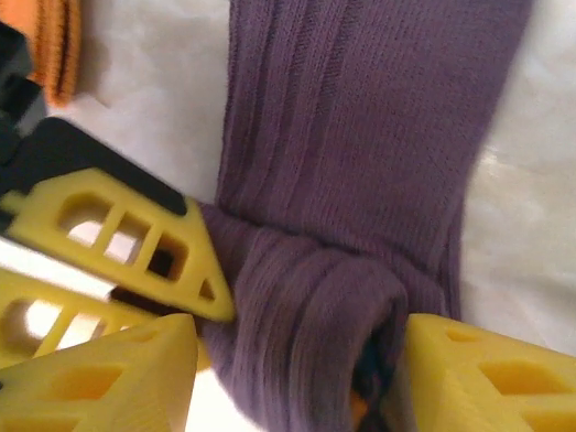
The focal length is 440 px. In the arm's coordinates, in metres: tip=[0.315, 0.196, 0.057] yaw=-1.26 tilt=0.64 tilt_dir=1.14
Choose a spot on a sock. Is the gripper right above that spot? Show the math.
Sock: pixel (380, 13)
Going straight down, the gripper lands at: (311, 328)
Gap right in the picture ≈ 0.005 m
Gap up in the picture ≈ 0.079 m
Picture right, in the arm's axes = (cos(yaw), sin(yaw)) = (cos(-1.26), sin(-1.26)) = (0.306, -0.952)
Picture up, in the arm's axes = (-sin(yaw), cos(yaw)) = (0.952, 0.306)
Move = gap right · picture right + gap up · picture up = 0.005 · (0.306, -0.952) + 0.079 · (0.952, 0.306) = (0.077, 0.019) m
Goal = tip + move = (0.315, 0.196) + (0.077, 0.019) = (0.392, 0.215) m
Length of the move = √(0.077² + 0.019²) = 0.079 m
Lined up (within 0.02 m)? 0.079 ≥ 0.02, so no
